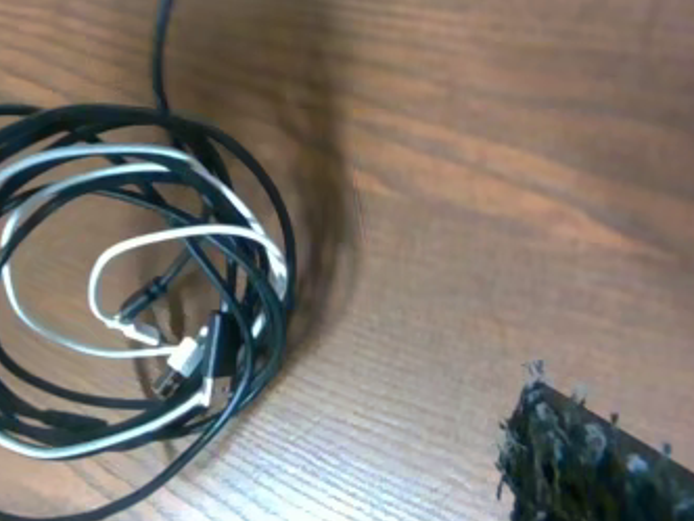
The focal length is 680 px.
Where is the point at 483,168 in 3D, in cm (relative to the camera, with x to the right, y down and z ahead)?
(5.6, -3.9, 30.0)

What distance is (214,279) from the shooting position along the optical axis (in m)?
0.281

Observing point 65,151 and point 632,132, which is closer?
point 65,151

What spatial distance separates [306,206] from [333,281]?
0.038m

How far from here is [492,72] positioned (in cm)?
30.7

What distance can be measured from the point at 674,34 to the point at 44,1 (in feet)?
1.147

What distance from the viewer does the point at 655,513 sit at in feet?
0.246

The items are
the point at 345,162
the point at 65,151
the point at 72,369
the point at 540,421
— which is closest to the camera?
the point at 540,421

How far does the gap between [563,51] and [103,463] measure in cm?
28.2

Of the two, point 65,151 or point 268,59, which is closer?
point 65,151

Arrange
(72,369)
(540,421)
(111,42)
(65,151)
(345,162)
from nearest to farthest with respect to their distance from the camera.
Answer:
(540,421), (65,151), (345,162), (72,369), (111,42)

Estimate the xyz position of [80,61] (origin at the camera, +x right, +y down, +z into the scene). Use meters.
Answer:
(-0.160, -0.120, 0.383)

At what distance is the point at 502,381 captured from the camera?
0.923 ft

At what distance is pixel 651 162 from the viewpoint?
11.09 inches

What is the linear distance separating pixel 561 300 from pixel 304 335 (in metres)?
0.105

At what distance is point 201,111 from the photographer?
348mm

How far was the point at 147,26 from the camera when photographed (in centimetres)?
37.2

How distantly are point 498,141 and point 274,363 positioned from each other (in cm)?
13.3

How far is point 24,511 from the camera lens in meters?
0.334

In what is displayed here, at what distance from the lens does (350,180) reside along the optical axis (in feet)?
1.036

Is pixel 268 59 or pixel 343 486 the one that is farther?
pixel 268 59

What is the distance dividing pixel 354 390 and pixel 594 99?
153 mm

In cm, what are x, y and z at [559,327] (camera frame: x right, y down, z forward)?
(7.8, 2.5, 27.9)
